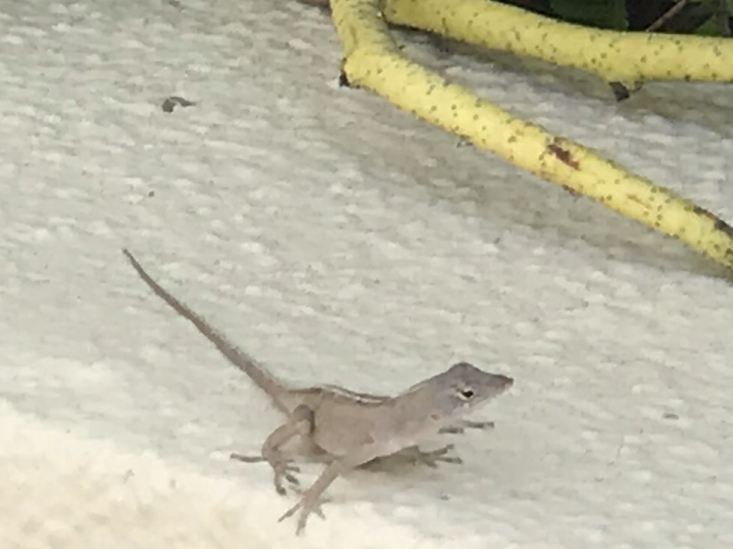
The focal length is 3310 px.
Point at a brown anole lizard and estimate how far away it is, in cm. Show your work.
Position in the image: (348, 415)
Edges: (124, 256), (484, 423)
Span in the image = √((484 − 124)² + (423 − 256)²) = 397 px
Real span ≈ 11.7 cm
Distance = focal length × real span / span in the image = 3310 × 11.7 / 397 = 97.5 cm
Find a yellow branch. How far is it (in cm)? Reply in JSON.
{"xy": [513, 130], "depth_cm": 112.0}
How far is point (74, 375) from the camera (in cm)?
100.5
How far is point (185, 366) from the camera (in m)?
1.013
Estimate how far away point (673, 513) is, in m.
0.958
